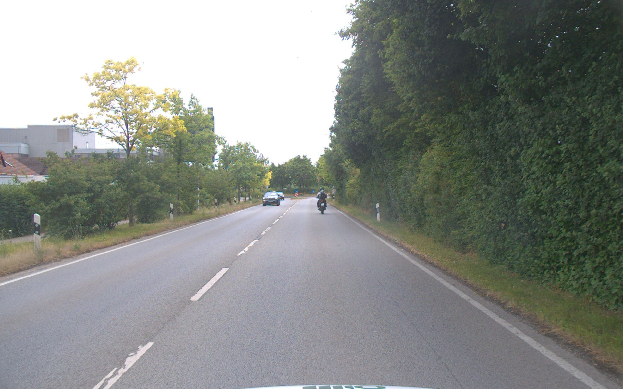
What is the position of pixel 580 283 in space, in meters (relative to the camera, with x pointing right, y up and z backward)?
(3.76, -1.26, -7.47)

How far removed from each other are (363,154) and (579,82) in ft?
78.0

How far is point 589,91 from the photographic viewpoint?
683cm

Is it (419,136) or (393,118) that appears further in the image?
(393,118)

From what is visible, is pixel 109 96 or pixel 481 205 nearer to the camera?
pixel 481 205

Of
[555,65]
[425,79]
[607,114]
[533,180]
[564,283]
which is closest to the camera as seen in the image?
[607,114]

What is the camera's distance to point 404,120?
19.0m

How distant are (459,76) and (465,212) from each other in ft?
11.7

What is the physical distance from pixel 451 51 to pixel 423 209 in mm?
8822

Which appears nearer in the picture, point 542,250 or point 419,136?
point 542,250

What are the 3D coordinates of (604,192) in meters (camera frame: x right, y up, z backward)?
(3.71, -0.01, -6.76)

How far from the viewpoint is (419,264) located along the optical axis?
11.0 m

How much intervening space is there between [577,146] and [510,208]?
9.00ft

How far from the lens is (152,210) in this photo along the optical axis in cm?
2589

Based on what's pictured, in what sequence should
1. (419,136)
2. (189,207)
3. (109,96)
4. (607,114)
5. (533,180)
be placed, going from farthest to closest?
(189,207) → (109,96) → (419,136) → (533,180) → (607,114)

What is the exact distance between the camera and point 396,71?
452 inches

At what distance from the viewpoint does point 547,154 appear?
25.3ft

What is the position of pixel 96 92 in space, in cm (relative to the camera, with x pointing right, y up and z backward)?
(-943, 403, -2249)

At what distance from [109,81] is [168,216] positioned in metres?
8.73

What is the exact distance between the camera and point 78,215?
1676 centimetres

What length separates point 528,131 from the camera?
843 centimetres

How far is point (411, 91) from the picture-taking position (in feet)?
36.3

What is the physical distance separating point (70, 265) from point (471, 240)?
916 cm
